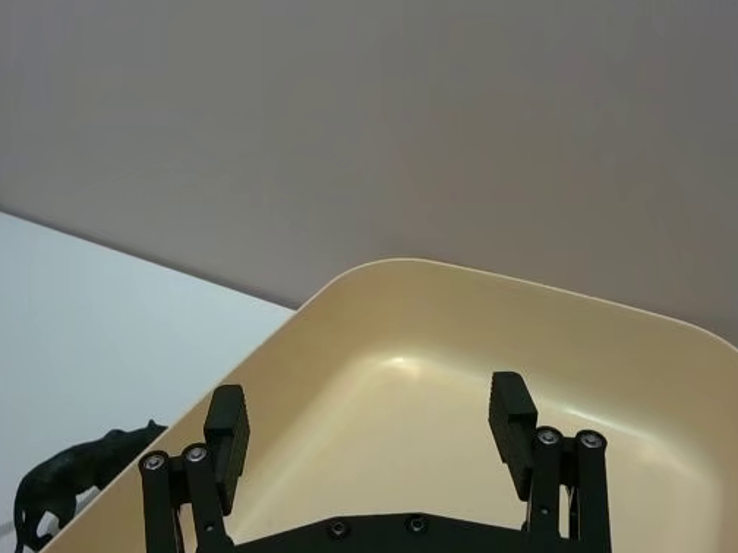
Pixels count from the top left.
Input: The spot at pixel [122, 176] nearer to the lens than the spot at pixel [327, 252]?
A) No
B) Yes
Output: A) No
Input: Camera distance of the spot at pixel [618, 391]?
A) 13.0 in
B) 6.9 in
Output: A) 13.0 in
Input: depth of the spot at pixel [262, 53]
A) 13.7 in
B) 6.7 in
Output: A) 13.7 in
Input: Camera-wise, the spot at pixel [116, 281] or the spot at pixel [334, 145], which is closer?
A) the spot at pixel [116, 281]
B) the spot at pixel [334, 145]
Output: B) the spot at pixel [334, 145]
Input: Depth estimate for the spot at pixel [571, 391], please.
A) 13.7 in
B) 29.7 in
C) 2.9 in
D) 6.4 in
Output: A) 13.7 in
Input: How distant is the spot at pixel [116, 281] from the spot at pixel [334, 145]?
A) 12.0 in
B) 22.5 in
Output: A) 12.0 in
